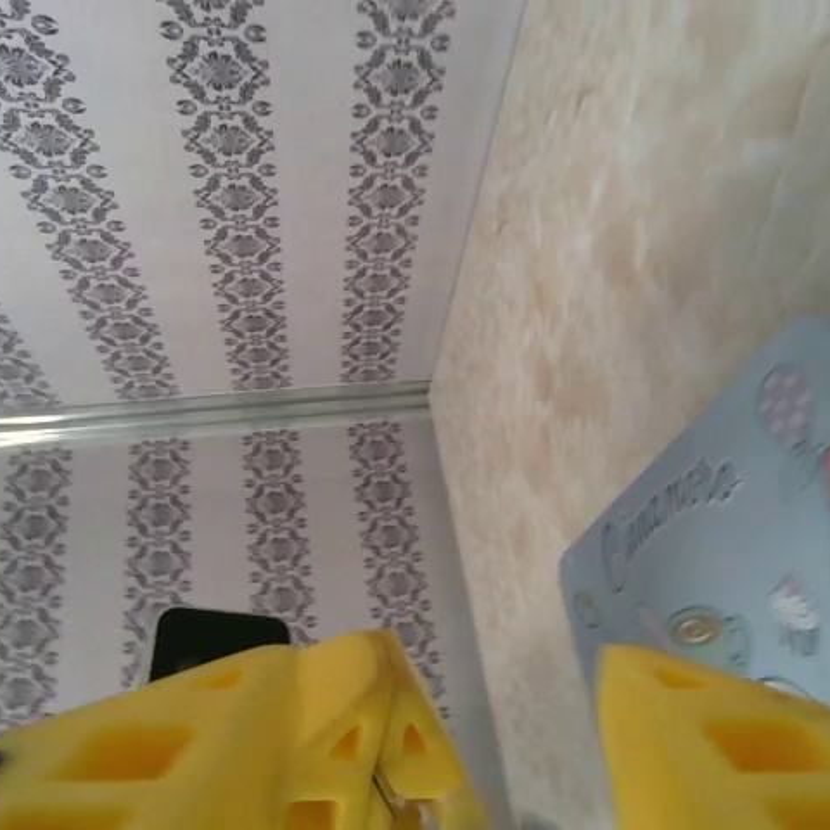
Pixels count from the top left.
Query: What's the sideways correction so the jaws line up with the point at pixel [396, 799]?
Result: left 0.009 m
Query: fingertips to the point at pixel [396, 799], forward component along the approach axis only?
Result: approx. 0.009 m
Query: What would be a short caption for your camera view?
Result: Yellow gripper beside patterned walls and marbled surface
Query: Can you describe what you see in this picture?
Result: Two yellow gripper fingers are in front of a beige marbled surface with a pale blue cartoon-decorated item on it, next to walls with grey ornamental stripes and a shiny trim strip.
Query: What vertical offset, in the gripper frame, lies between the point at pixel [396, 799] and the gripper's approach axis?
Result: down 0.039 m
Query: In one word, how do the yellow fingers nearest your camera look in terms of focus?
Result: Blurry
